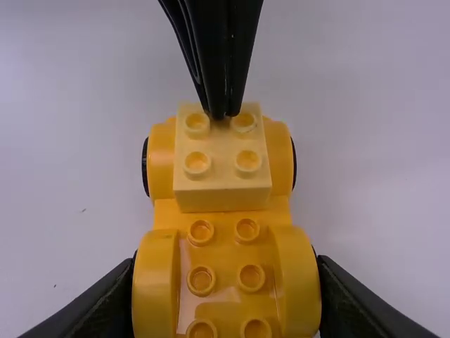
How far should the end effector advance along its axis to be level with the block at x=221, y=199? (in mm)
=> That'd be 9 millimetres.
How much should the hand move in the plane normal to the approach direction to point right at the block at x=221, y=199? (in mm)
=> Move the gripper 2 millimetres to the left and 24 millimetres up.
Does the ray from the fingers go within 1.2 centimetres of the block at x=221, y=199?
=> No.
